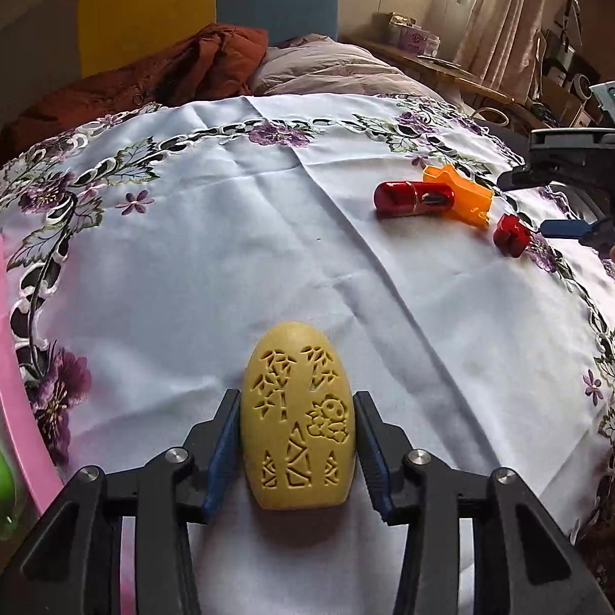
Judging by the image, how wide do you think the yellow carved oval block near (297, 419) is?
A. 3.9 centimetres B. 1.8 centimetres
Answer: A
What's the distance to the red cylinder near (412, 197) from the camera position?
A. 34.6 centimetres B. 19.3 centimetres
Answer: B
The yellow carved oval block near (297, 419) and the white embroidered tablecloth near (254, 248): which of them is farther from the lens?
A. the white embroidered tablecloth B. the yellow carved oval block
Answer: A
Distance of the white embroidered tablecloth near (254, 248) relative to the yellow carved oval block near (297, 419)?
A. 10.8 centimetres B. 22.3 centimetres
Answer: A
